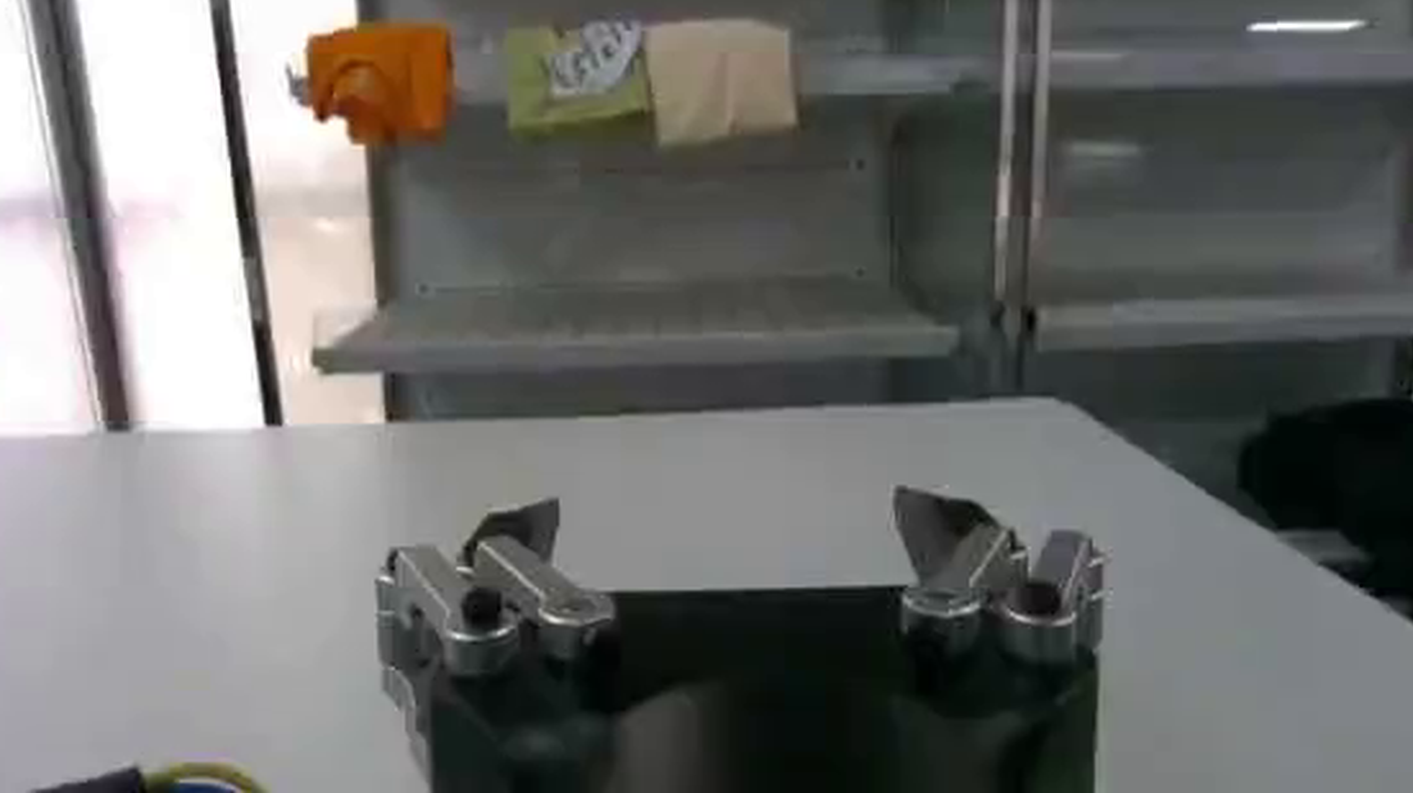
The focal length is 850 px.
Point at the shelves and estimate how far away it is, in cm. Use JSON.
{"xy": [655, 322], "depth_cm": 127.2}
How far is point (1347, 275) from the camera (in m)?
1.524
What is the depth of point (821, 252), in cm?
154.6
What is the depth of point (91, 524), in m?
0.483
